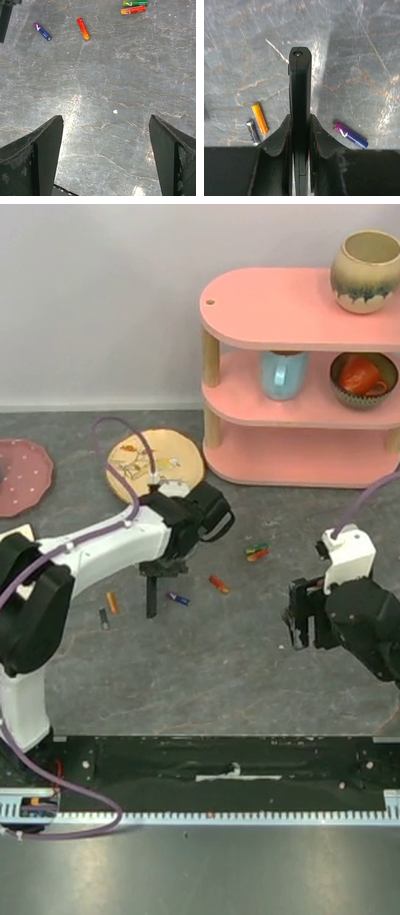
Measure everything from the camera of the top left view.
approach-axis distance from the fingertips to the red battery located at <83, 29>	23.7 cm
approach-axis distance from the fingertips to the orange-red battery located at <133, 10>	25.6 cm
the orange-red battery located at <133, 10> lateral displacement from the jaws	right 5.0 cm
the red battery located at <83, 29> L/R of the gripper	left
